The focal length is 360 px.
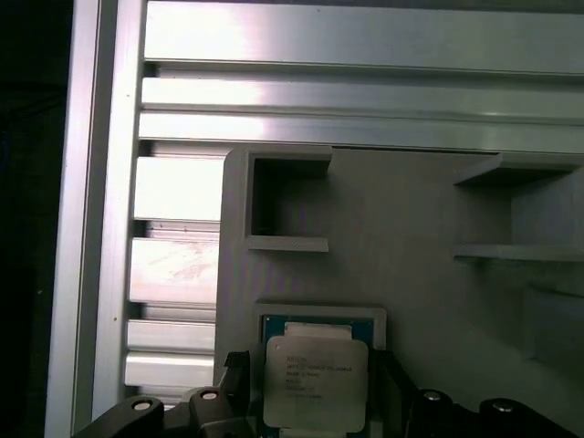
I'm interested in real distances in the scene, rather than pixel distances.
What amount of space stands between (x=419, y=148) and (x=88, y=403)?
0.203 meters

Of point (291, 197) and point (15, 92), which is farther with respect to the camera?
point (15, 92)

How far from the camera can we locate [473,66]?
177 mm

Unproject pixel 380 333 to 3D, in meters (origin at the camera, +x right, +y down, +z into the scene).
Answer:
(0.039, 0.047, 0.154)

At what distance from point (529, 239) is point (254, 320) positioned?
0.123 m

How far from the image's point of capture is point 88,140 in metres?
0.178

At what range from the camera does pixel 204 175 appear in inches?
6.97

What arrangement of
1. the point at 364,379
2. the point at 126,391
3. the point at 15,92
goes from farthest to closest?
the point at 15,92, the point at 126,391, the point at 364,379

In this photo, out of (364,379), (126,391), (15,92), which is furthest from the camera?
(15,92)

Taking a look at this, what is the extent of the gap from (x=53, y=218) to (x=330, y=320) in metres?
1.105

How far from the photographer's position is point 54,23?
3.392 ft

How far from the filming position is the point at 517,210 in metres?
0.161

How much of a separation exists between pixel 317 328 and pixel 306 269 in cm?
2.7

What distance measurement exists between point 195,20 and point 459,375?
213 mm

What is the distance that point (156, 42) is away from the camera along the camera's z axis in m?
0.181

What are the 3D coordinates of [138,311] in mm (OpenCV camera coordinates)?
(-75, 44, 178)

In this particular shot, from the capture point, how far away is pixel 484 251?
139 millimetres

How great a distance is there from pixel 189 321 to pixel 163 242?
0.040 m

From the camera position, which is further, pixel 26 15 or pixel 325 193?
pixel 26 15

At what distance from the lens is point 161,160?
7.01 inches

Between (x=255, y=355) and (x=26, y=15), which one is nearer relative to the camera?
(x=255, y=355)

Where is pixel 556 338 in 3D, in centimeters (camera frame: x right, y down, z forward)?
(10.9, 4.8, 14.7)

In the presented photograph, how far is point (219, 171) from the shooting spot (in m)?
0.177
